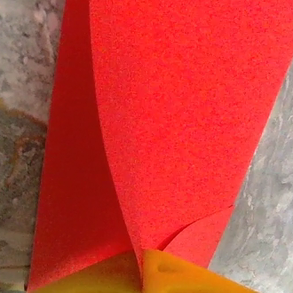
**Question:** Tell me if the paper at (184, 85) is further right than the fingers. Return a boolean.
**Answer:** true

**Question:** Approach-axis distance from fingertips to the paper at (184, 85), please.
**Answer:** about 22 millimeters

